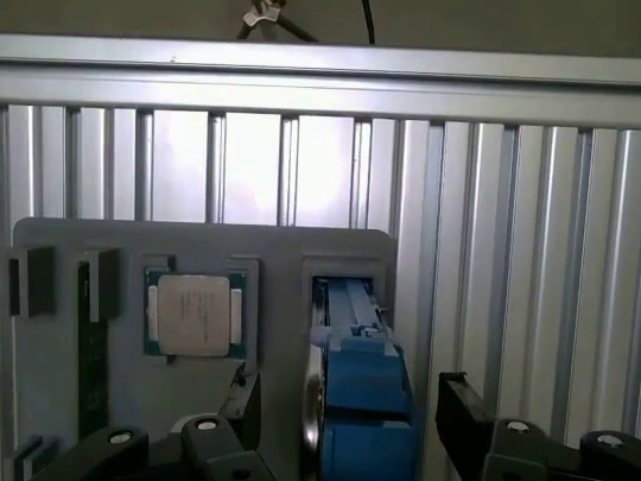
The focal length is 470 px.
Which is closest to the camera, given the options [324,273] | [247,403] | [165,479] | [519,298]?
[165,479]

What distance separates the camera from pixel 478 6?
0.97 metres

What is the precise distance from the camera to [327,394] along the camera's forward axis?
0.364 feet

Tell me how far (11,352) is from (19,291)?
0.05m

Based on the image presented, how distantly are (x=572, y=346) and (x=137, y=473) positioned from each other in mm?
245

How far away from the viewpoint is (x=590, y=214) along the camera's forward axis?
0.26 metres

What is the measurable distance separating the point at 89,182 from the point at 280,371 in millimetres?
147

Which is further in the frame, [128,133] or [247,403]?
[128,133]

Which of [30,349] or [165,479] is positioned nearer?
[165,479]

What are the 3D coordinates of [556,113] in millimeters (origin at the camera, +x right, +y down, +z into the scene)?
(129, -69, 258)

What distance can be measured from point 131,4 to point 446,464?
109.4cm

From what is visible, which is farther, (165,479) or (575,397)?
(575,397)

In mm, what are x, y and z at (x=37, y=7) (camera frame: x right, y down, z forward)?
(-620, -510, 1011)

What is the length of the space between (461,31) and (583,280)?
2.804ft

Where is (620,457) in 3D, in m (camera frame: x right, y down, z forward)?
(0.063, 0.046, 0.099)

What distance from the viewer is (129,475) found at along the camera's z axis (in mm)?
96

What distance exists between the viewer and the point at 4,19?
101.2 centimetres

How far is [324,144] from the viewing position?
10.09 inches

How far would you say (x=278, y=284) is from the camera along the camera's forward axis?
25.2 cm

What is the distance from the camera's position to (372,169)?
0.26 meters

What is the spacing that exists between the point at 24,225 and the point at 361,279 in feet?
0.60

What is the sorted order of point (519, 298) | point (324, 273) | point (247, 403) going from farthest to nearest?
point (519, 298)
point (324, 273)
point (247, 403)

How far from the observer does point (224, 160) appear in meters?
0.26
